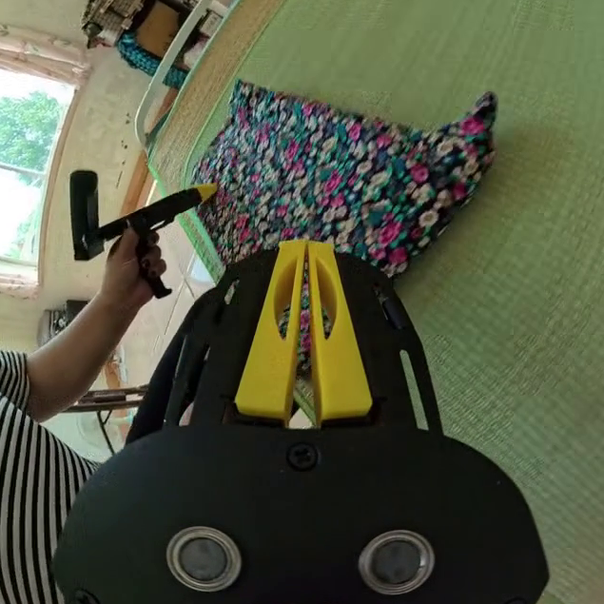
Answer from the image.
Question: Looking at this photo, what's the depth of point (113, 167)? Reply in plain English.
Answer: Judging by eye, point (113, 167) is 212 centimetres from the camera.

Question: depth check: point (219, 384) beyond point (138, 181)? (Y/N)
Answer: N.

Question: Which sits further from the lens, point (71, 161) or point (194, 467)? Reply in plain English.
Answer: Seen from the camera, of point (194, 467) and point (71, 161) the further one is point (71, 161).

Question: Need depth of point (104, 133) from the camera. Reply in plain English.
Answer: The camera sees point (104, 133) at a depth of 181 centimetres.

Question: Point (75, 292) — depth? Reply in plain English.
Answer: The depth of point (75, 292) is 282 centimetres.

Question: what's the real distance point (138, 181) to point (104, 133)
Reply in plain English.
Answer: The actual distance between point (138, 181) and point (104, 133) is close to 66 centimetres.

